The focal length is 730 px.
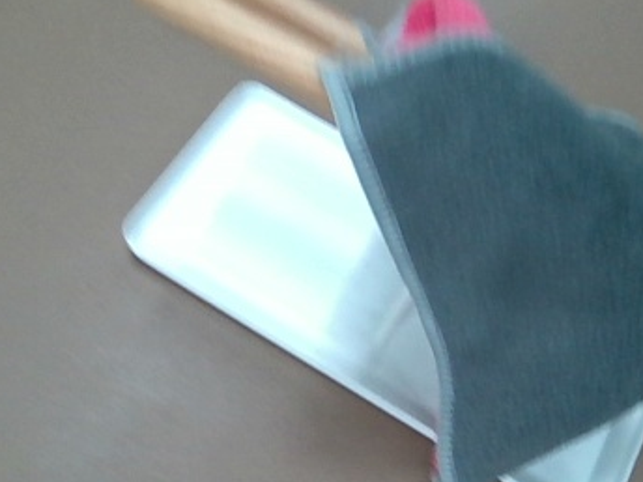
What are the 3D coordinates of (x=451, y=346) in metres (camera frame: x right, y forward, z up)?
(0.038, 0.209, -0.031)

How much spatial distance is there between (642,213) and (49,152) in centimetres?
25.4

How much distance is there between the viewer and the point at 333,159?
13.72 inches

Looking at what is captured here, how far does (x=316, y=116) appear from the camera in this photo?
35.9cm

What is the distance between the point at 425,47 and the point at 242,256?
0.508ft

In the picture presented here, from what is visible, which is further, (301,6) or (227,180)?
(227,180)

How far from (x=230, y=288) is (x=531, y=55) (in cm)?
21.1

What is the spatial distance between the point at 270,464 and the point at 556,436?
4.68 inches

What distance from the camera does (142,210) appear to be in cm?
32.5

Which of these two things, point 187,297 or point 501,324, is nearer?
point 501,324

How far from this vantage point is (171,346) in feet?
0.985

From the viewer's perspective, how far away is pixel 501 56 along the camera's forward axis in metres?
0.188

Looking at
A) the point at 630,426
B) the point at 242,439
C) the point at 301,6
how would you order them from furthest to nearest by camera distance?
the point at 630,426 → the point at 242,439 → the point at 301,6

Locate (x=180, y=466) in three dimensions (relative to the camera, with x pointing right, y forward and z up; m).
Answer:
(-0.056, 0.279, -0.089)

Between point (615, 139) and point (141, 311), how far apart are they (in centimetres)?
19.9

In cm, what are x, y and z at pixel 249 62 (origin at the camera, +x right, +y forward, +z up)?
(-2.1, 21.6, 5.2)

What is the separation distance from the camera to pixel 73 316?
300 millimetres

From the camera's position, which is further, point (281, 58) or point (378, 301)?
point (378, 301)

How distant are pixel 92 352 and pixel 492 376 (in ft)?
0.548

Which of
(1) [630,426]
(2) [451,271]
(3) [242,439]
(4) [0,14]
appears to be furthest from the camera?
(4) [0,14]

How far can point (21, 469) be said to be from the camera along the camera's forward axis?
0.270 m

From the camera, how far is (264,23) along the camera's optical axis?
215 millimetres

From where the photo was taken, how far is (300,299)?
316 millimetres
